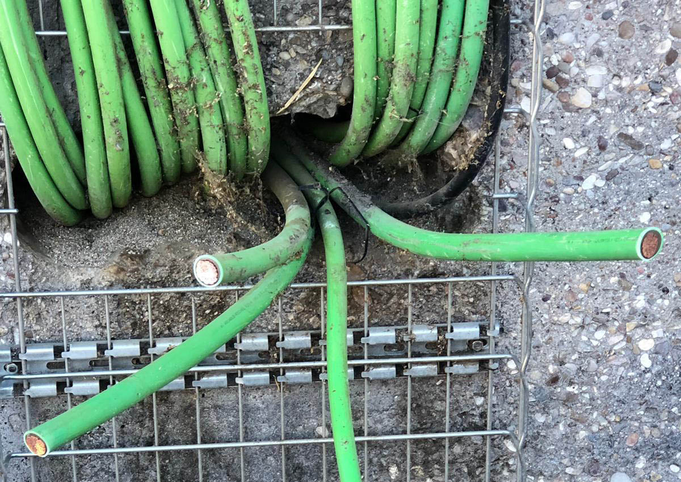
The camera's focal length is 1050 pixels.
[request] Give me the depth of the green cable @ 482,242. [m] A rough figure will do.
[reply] 0.98 metres
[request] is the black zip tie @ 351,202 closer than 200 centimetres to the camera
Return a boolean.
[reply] true
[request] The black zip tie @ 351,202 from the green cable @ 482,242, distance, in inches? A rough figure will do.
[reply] 9 inches
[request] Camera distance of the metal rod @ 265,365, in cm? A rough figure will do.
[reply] 124 centimetres
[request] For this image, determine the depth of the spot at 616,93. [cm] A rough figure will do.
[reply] 121 centimetres
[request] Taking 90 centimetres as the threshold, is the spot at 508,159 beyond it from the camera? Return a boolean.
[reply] true
